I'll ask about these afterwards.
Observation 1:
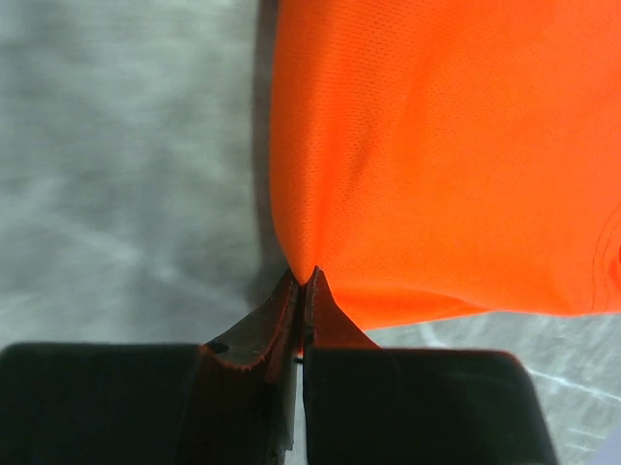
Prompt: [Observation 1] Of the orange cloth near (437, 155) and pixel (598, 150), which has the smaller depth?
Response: The orange cloth near (437, 155), I think.

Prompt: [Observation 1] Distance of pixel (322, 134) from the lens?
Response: The depth is 126 mm.

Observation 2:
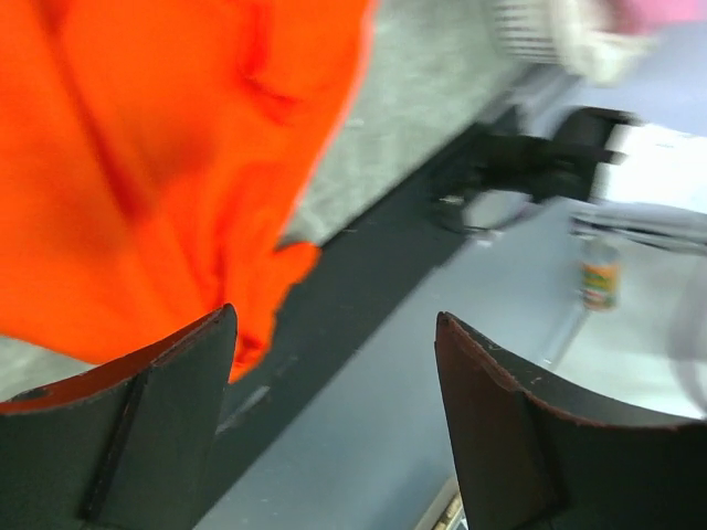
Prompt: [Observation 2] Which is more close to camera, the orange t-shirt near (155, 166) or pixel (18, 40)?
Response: Pixel (18, 40) sits closer.

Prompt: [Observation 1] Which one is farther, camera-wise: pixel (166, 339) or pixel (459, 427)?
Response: Pixel (166, 339) is more distant.

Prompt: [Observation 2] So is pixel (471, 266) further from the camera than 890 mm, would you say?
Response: Nope

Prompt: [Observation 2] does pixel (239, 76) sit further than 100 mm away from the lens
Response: Yep

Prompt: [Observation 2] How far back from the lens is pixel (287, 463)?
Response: Looks like 393 mm.

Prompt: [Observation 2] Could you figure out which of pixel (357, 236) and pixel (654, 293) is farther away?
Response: The more distant is pixel (654, 293).

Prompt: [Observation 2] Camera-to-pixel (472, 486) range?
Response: Estimated at 103 mm.

